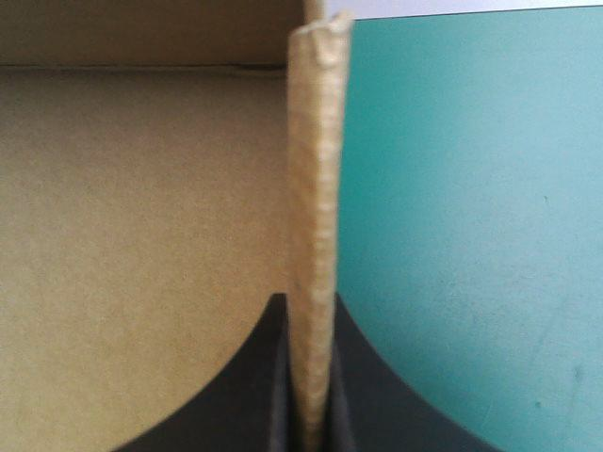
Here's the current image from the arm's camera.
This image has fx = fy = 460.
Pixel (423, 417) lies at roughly 0.068m from the camera.
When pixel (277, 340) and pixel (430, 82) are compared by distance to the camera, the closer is pixel (277, 340).
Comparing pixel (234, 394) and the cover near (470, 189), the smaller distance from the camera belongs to pixel (234, 394).
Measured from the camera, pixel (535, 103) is 0.456m away.
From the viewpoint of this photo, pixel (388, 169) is 0.490m away.
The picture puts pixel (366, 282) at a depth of 0.449m.
